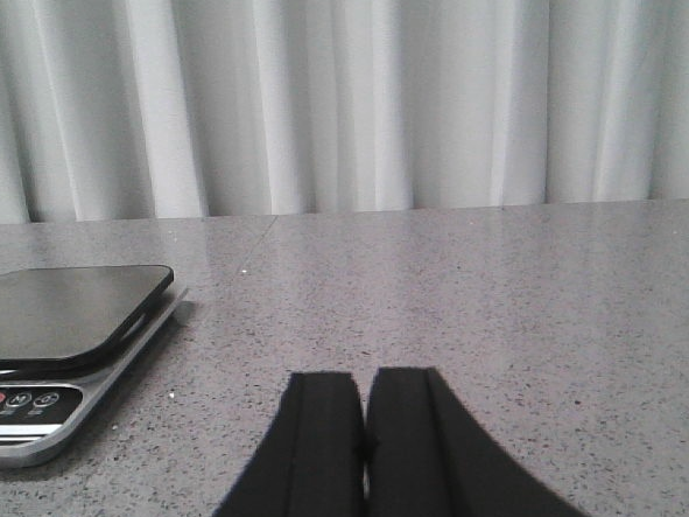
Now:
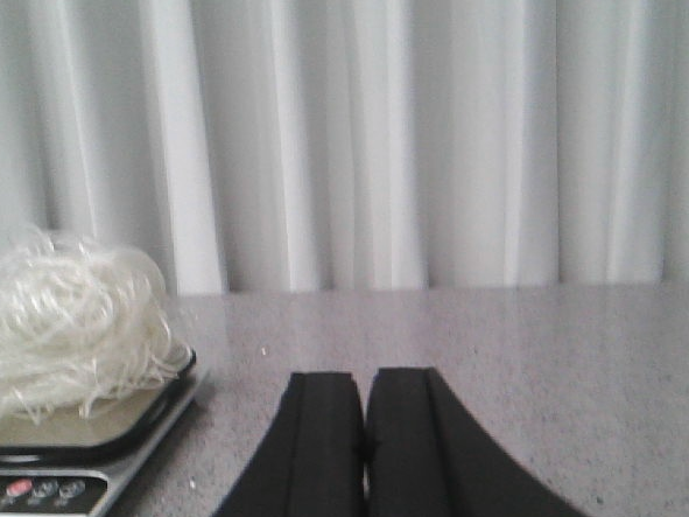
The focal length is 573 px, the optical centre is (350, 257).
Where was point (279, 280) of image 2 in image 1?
[260, 203]
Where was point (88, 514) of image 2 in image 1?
[62, 422]
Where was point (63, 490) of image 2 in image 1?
[36, 400]
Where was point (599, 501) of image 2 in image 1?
[577, 402]
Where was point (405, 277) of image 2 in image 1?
[389, 200]
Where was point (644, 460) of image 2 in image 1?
[623, 364]
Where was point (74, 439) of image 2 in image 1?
[46, 351]
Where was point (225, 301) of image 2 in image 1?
[205, 225]
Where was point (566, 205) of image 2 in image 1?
[554, 122]
